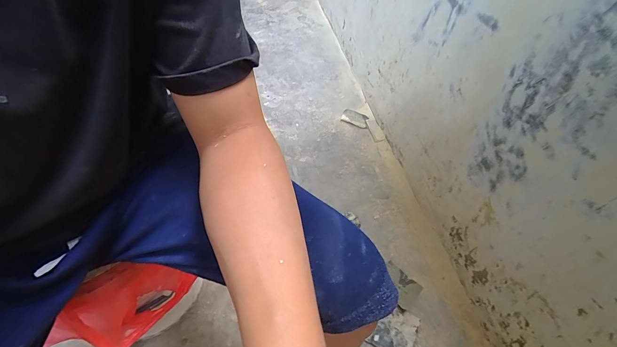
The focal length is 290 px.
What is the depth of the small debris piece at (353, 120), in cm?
126.0
